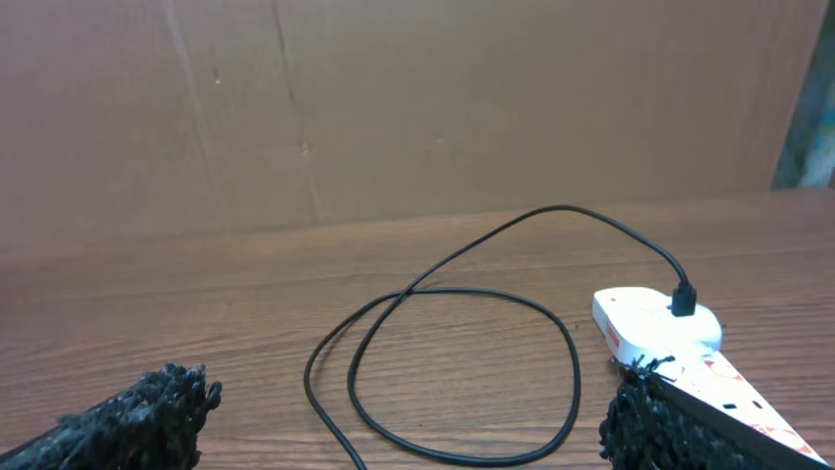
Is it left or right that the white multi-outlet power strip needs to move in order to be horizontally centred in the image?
Left
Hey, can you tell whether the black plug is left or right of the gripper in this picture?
Right
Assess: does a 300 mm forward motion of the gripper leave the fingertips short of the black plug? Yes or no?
No
